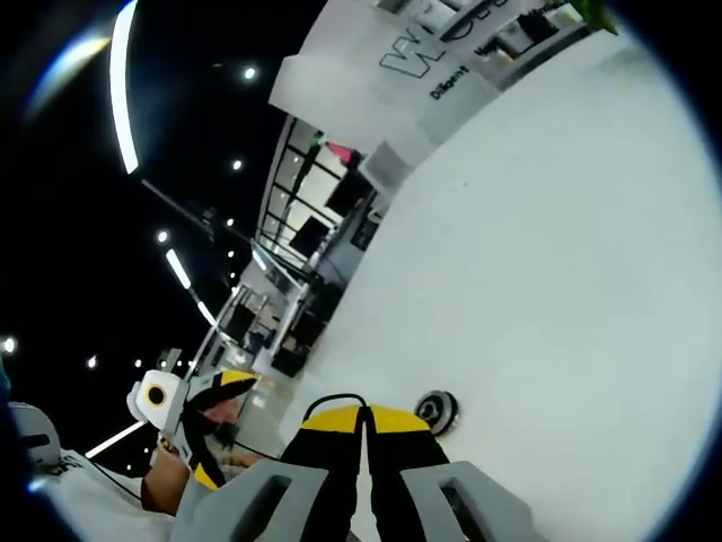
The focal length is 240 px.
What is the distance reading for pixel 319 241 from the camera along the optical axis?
9.150 feet

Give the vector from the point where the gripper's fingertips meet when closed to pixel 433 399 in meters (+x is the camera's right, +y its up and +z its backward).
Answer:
(0.056, -0.036, -0.060)

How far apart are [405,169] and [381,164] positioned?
25.7cm

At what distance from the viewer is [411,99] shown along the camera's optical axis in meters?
1.77

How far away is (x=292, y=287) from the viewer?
786mm

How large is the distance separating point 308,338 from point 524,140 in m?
3.74

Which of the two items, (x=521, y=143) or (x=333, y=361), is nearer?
(x=521, y=143)

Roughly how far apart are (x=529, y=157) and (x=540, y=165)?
49 millimetres

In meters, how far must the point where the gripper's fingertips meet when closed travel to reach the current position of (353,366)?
0.29

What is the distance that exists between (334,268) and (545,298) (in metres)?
2.17

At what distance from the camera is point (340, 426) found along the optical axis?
0.08 meters

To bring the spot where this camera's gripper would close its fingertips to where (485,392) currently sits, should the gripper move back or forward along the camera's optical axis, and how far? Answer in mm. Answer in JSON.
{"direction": "forward", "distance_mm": 40}

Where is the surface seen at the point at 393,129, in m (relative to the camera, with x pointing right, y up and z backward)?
(0.283, 1.546, -1.951)

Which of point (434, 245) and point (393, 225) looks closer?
point (434, 245)

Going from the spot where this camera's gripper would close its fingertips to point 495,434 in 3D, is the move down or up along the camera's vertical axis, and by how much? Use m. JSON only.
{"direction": "down", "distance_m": 0.047}

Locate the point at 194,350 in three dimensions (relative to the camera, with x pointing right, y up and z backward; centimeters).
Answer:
(-388.5, -145.0, -431.3)

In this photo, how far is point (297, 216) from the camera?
13.743ft

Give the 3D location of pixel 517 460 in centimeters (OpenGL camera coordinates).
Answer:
(10.3, -11.6, -10.3)

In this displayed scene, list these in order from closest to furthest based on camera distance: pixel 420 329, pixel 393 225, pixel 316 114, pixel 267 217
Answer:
pixel 420 329, pixel 393 225, pixel 316 114, pixel 267 217

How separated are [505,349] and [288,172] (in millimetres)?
4065

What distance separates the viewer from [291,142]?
2.99 metres

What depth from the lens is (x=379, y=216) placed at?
71.38 inches

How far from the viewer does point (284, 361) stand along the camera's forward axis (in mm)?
3511

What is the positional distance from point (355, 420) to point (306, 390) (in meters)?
0.52

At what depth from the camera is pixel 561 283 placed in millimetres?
151

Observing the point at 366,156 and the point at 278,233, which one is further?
the point at 278,233

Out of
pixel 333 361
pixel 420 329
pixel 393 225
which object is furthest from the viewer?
pixel 393 225
